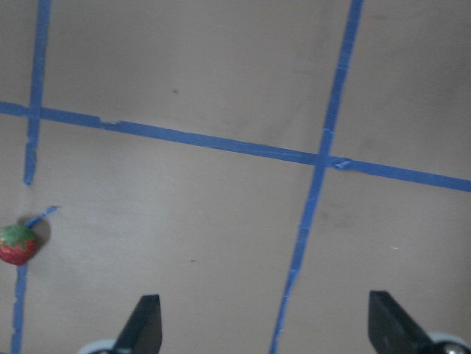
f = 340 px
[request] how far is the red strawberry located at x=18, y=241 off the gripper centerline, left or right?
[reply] left by 19.2 cm
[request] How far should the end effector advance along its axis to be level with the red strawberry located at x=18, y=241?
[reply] 11.7 cm
